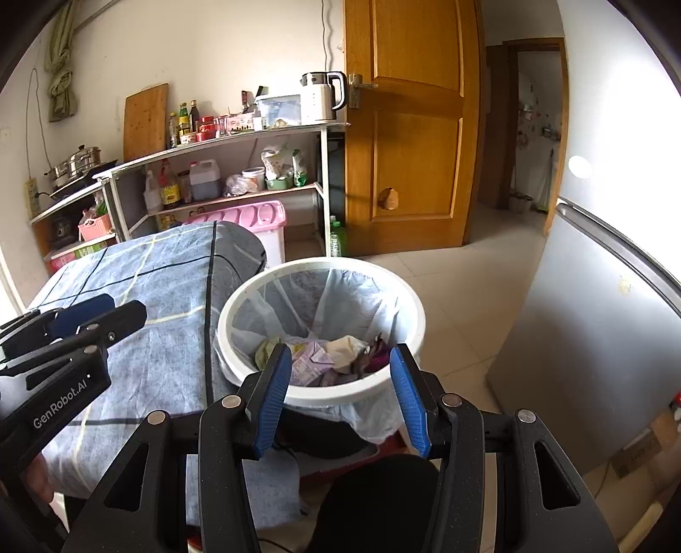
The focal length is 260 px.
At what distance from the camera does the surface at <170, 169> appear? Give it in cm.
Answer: 110.2 cm.
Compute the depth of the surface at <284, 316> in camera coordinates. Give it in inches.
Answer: 16.1 in.
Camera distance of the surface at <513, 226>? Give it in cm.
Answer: 197.9 cm.
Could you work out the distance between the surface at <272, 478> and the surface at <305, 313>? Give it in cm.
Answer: 26.9 cm.
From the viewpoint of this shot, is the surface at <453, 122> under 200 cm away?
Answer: Yes.
